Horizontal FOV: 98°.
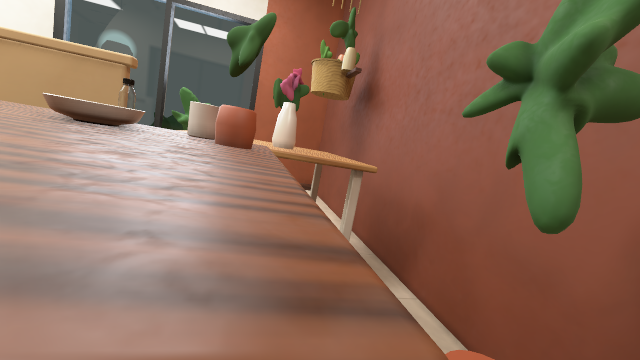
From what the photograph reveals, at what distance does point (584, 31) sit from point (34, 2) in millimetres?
5305

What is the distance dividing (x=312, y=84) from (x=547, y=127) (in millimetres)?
2534

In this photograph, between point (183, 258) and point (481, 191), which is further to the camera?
point (481, 191)

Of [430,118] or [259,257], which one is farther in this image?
[430,118]

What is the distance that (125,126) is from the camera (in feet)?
2.300

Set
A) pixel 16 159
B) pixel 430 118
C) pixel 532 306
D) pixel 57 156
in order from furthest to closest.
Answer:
1. pixel 430 118
2. pixel 532 306
3. pixel 57 156
4. pixel 16 159

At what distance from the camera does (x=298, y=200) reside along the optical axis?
22.0 cm

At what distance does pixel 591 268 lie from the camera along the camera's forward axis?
33.72 inches

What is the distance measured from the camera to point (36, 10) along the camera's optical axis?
3.435 meters

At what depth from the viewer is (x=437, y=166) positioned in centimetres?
162.6

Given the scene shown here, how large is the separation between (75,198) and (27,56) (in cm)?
131.0

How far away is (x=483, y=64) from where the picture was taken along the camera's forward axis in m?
1.397

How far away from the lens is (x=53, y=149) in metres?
0.244

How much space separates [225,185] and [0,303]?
0.545 feet

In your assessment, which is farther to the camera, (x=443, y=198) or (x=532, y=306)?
(x=443, y=198)

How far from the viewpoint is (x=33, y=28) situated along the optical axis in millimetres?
3458

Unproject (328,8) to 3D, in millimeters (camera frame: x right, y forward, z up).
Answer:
(129, 4203, 2594)

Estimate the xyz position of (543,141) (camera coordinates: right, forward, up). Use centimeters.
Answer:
(35.9, 44.6, 6.2)

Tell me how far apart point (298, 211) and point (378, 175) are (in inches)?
87.23

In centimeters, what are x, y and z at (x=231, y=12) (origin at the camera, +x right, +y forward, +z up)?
(-124.8, 392.0, 236.2)

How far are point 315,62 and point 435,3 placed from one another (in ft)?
3.860

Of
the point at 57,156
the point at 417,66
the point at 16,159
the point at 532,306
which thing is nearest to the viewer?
the point at 16,159

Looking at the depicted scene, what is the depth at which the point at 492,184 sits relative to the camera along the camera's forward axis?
124.5cm
